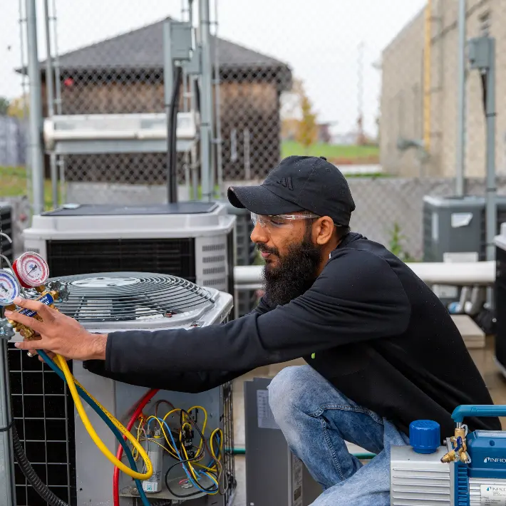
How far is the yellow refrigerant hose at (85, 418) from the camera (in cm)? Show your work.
Endpoints: (54, 359), (152, 470)
True size ≈ 40.4 cm
Apparent size = √((152 − 54)² + (470 − 359)²) = 148 px
Focal length ≈ 750 px
Depth = focal length × true size / apparent size = 750 × 40.4 / 148 = 204.7 cm
